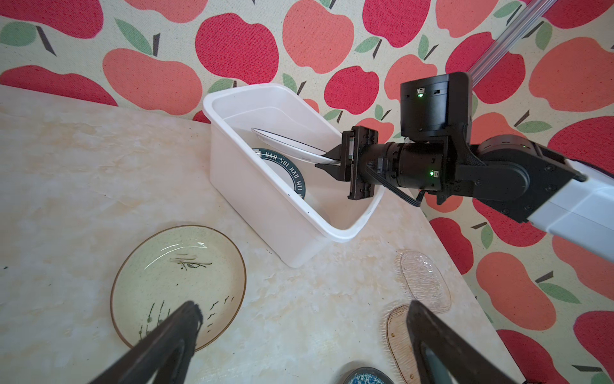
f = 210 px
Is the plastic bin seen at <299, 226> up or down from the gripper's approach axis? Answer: down
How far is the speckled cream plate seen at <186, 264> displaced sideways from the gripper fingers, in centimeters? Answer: 18.9 cm left
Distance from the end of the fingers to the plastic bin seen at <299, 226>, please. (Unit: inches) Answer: approx. 9.9 in
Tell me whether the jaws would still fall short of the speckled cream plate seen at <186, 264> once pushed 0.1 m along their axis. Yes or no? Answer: yes
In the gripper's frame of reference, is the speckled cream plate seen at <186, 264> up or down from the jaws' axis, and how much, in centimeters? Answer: 18.0 cm down
